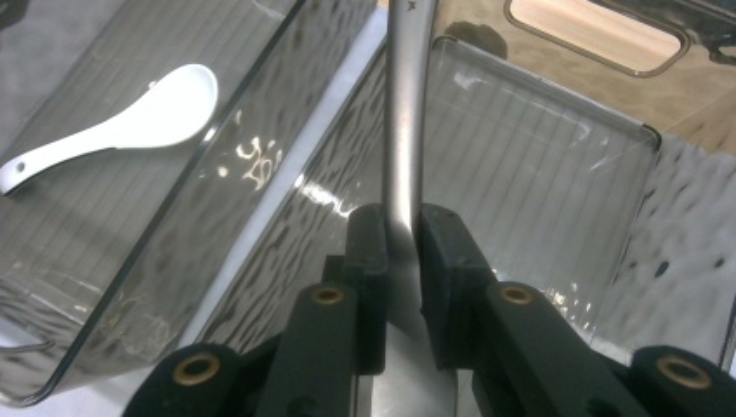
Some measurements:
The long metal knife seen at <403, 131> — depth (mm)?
Roughly 88 mm.
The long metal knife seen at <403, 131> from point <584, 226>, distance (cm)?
Roughly 16.4 cm.
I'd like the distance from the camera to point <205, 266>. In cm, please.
Roughly 18.3 cm.
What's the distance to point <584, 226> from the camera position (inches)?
Roughly 8.1 in.
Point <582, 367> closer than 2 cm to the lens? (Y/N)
N.
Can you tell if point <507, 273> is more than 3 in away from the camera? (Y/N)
Y.
